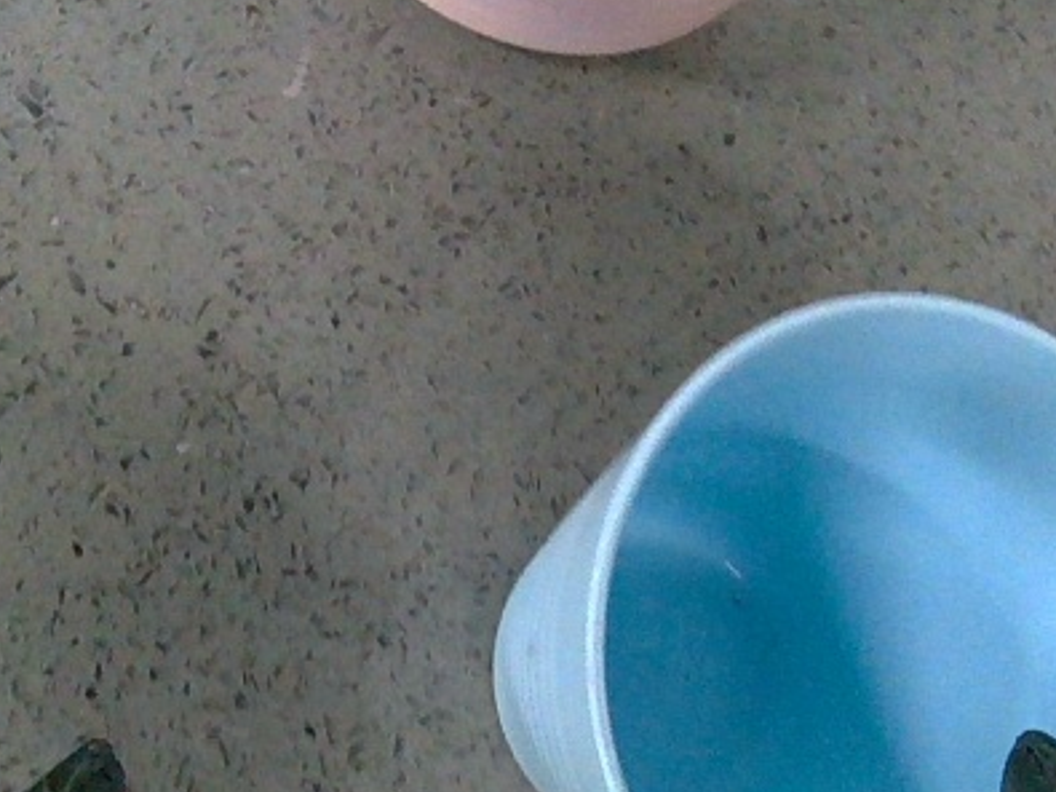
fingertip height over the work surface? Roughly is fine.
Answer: About 69 mm
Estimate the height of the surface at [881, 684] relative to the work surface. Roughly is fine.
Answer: About 27 mm
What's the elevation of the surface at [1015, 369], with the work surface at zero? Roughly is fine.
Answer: About 76 mm
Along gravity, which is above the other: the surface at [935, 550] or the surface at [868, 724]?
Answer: The surface at [935, 550]
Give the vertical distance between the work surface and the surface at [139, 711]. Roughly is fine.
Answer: About 0 mm
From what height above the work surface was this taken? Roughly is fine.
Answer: About 167 mm
